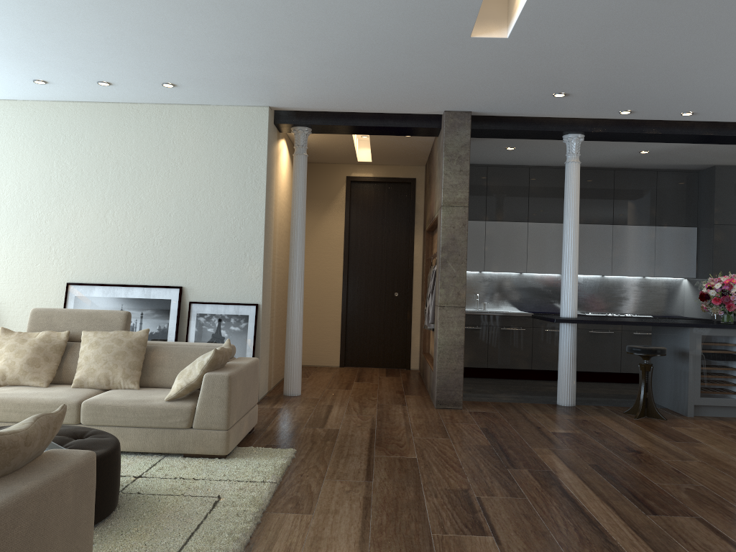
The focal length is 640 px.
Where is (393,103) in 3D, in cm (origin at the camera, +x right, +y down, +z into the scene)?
(25, -169, 625)

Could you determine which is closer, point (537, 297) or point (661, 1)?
point (661, 1)

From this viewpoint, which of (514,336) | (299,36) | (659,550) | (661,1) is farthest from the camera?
(514,336)

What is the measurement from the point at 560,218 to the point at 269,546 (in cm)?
723

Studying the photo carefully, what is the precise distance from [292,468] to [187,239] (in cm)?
315

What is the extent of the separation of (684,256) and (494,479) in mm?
6367

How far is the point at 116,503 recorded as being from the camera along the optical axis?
3205 millimetres

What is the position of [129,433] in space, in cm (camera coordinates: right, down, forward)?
(-159, 104, 424)

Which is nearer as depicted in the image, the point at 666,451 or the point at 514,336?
the point at 666,451

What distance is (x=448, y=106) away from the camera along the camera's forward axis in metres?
6.26

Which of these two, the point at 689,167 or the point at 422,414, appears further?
the point at 689,167

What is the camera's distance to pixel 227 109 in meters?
6.49

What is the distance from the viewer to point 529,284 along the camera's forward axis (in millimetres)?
9421

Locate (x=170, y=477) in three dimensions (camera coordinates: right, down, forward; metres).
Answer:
(-1.18, 1.20, 3.80)

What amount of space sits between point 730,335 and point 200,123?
5.75 meters

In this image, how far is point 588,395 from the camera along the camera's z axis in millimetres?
7496

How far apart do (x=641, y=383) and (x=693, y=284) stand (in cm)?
352

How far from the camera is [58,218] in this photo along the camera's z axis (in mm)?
6515

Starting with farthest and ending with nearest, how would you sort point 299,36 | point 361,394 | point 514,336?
point 514,336
point 361,394
point 299,36

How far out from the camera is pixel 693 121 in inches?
262

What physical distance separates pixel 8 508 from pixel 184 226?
16.3 ft

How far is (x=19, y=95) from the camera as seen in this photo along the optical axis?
637cm

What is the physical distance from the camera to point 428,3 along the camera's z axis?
4.02m
